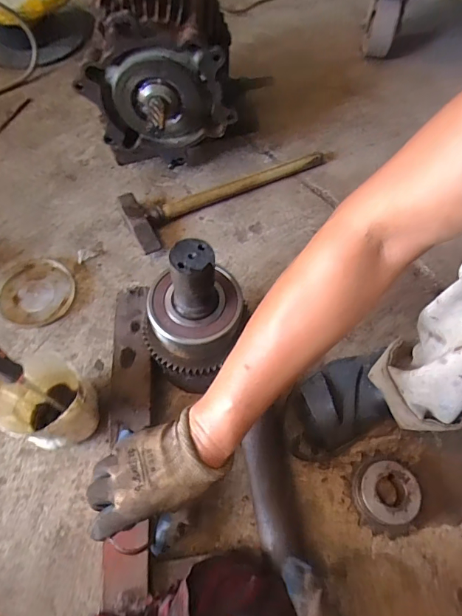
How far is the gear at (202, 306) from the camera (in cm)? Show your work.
Edges: (214, 251), (156, 363)
True span parallel to the image plane ≈ 13.8 cm
Span in the image = √((214 − 156)² + (363 − 251)²) = 126 px
Focal length ≈ 410 px
Distance = focal length × true span / span in the image = 410 × 13.8 / 126 = 44.9 cm
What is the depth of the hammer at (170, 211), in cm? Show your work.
Edges: (119, 202), (331, 158)
True span parallel to the image plane ≈ 39.1 cm
Span in the image = √((331 − 119)² + (202 − 158)²) = 217 px
Distance = focal length × true span / span in the image = 410 × 39.1 / 217 = 73.9 cm
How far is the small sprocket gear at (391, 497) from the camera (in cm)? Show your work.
Edges: (389, 459), (389, 536)
True span parallel to the image plane ≈ 9.5 cm
Span in the image = 536 − 459 = 77 px
Distance = focal length × true span / span in the image = 410 × 9.5 / 77 = 50.6 cm
